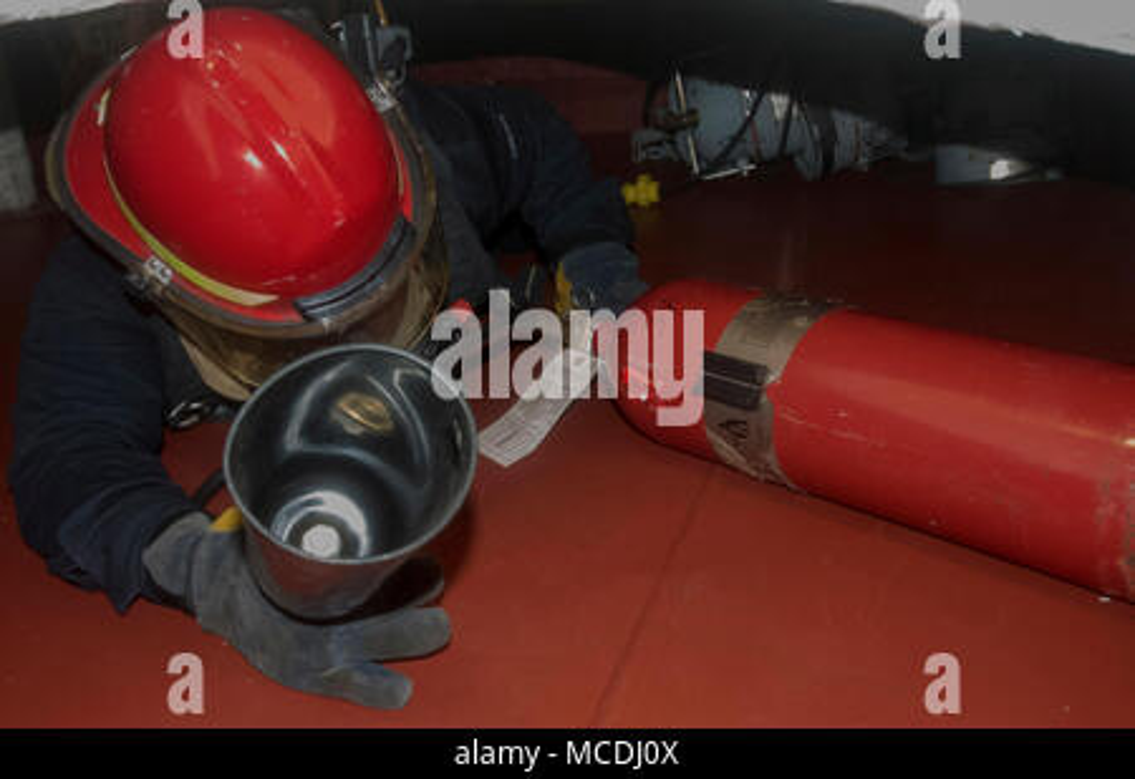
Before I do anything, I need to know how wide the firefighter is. 18.0 inches wide.
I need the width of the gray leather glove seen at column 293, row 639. It measures about 5.3 inches.
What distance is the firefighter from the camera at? About 42.0 inches from the camera.
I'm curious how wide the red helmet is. About 11.8 inches, judging by the image.
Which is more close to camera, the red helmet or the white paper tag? The red helmet is closest.
